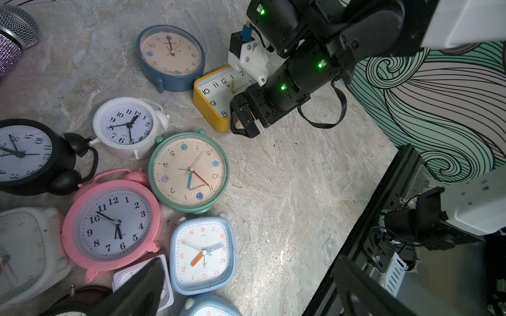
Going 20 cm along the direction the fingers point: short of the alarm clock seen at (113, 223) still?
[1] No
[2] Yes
1
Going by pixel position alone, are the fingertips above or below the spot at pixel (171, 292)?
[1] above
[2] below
1
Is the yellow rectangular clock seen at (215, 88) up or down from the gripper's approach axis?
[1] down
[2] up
2
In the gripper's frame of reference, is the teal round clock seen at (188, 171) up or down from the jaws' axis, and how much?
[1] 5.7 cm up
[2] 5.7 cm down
2
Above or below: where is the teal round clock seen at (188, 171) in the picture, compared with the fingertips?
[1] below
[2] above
2
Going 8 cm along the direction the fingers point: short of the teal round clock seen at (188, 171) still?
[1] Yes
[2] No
1
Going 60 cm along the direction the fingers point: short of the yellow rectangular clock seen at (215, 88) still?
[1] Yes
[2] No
2
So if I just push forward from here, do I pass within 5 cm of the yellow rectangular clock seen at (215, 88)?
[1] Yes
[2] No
2
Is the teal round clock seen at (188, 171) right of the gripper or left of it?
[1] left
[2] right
1
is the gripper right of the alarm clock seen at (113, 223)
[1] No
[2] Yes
2
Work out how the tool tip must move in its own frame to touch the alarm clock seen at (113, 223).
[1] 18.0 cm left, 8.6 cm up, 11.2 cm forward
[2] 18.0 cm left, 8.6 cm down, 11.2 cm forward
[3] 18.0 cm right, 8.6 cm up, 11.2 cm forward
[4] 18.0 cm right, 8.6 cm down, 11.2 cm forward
2
